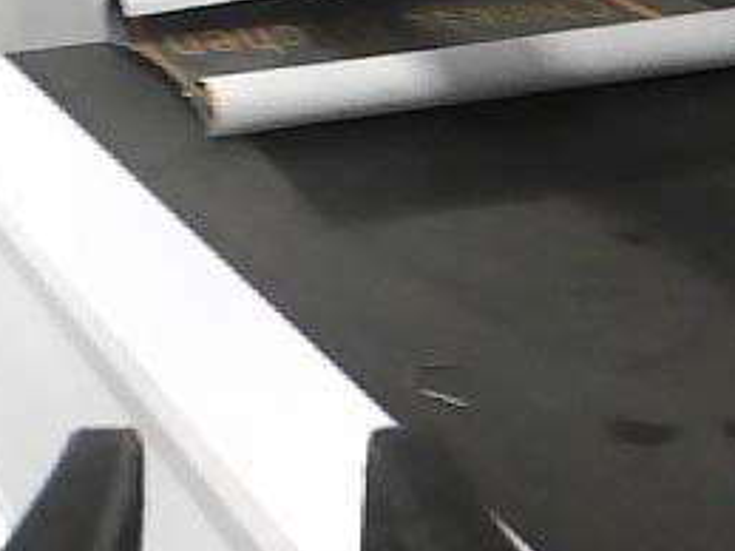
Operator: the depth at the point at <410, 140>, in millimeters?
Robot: 780 millimeters
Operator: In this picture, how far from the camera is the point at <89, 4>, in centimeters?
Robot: 87.1 centimeters
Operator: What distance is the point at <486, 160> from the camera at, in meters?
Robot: 0.760 meters
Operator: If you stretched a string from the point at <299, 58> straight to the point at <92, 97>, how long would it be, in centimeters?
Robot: 13.7 centimeters
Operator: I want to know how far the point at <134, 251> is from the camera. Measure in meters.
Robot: 0.596 meters
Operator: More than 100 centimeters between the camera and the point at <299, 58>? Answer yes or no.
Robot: No
